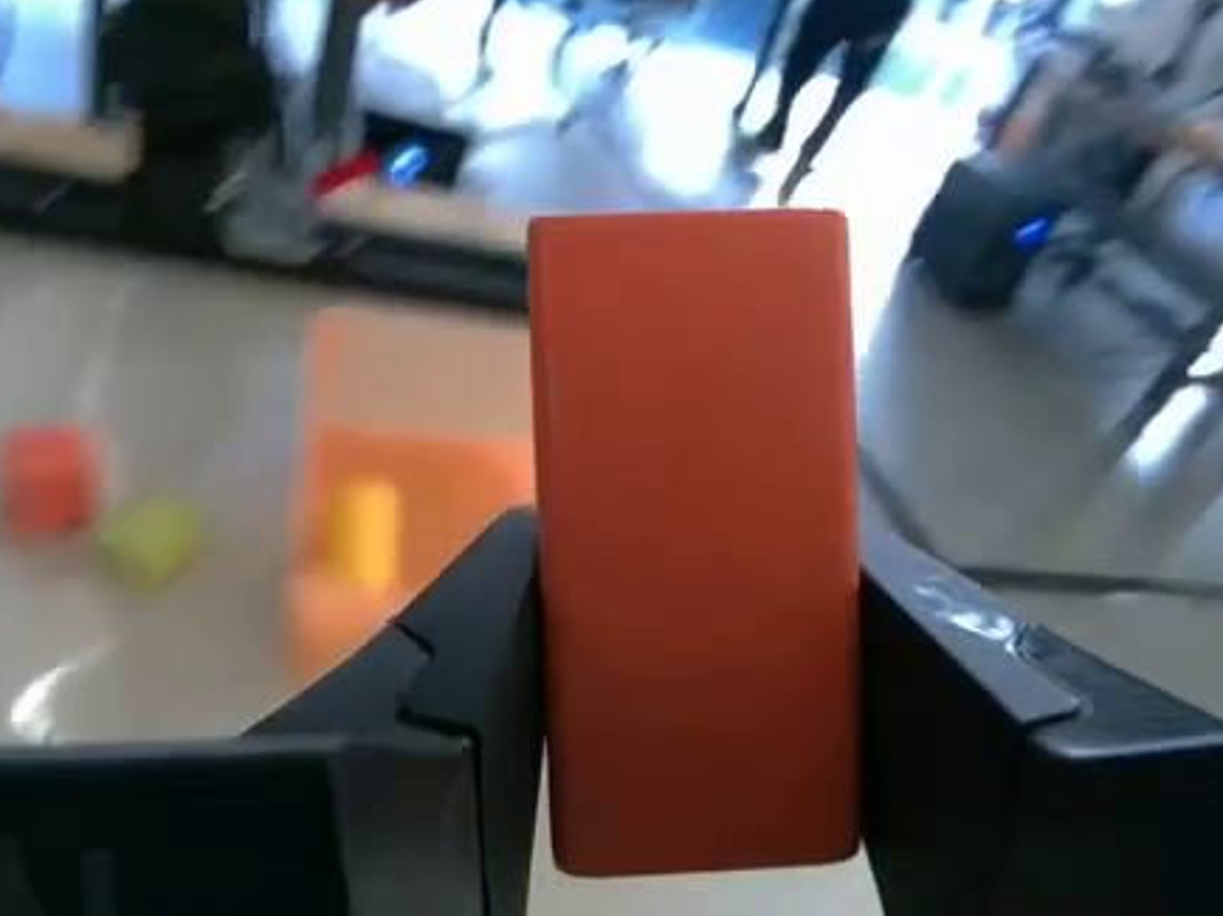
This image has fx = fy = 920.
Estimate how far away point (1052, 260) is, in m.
3.455
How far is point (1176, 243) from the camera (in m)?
3.037
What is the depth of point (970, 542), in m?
2.111
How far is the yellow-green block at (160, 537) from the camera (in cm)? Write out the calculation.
True span ≈ 3.4 cm
Edge pixels: (117, 565), (196, 515)
Apparent span = √((196 - 117)² + (565 - 515)²) = 93 px
Distance from the camera = focal length · true span / apparent span = 920 · 3.4 / 93 = 33.6 cm
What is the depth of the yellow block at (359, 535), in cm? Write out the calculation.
True span ≈ 3.1 cm
Edge pixels: (322, 535), (398, 535)
Apparent span = 398 - 322 = 76 px
Distance from the camera = focal length · true span / apparent span = 920 · 3.1 / 76 = 37.5 cm
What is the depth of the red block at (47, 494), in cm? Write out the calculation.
True span ≈ 4.3 cm
Edge pixels: (47, 426), (47, 536)
Apparent span = 536 - 426 = 110 px
Distance from the camera = focal length · true span / apparent span = 920 · 4.3 / 110 = 36.0 cm
